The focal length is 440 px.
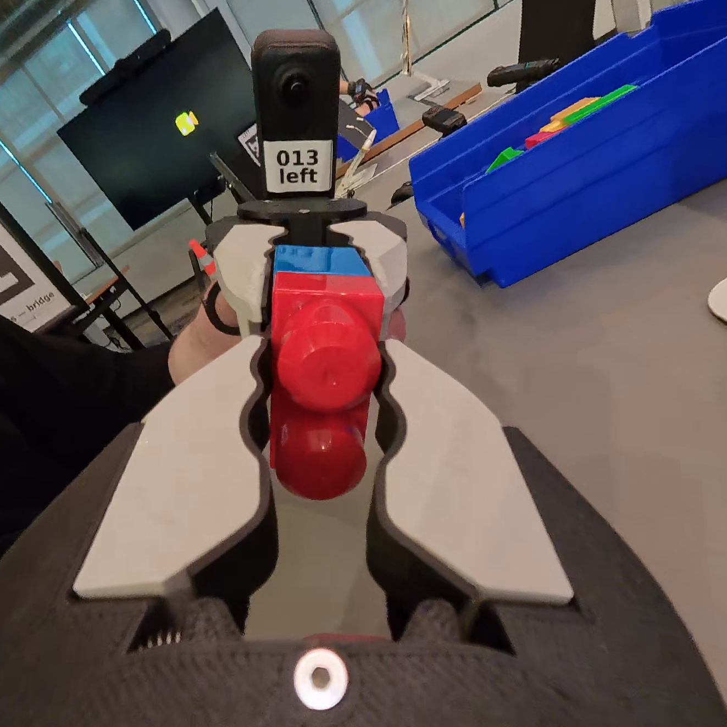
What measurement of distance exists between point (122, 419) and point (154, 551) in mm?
410

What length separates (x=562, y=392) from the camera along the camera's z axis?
0.28 m

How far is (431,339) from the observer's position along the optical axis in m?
0.40

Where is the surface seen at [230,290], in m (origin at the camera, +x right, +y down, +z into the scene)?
(-0.049, -0.026, 0.155)

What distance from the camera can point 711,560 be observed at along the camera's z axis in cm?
18.2

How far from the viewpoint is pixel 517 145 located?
53.0cm

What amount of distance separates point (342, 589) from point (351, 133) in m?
1.53

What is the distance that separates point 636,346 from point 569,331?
0.04 m

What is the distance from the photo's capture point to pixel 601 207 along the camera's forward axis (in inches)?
14.89

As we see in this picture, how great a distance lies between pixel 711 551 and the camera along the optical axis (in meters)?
0.18

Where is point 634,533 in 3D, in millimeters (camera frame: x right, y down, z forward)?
(114, 73, 201)

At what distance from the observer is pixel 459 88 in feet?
6.50

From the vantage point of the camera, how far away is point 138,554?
0.209 ft

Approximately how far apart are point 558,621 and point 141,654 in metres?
0.05

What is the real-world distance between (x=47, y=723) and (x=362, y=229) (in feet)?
0.64

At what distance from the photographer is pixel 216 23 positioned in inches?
126.95

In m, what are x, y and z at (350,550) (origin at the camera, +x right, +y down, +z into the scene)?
(-0.010, 0.109, 0.257)

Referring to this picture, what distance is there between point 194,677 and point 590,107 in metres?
0.57
